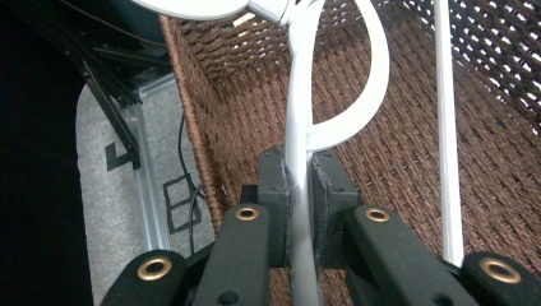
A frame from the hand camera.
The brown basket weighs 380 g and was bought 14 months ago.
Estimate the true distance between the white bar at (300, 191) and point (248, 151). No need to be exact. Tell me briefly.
The distance of the white bar at (300, 191) from point (248, 151) is about 8 in.
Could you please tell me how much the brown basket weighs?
The brown basket weighs 380 g.
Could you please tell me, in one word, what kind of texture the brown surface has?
Woven
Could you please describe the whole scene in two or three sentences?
A black gripper with brass-coloured rings holds a white, slender object with a curved loop, above a brown woven basket. Another straight white piece is on the right. To the left, outside the basket, there are a grey floor, dark cables and a black frame.
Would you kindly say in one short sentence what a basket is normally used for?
A basket is normally used for holding or carrying things.
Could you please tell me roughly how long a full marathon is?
About 42.2 kilometres
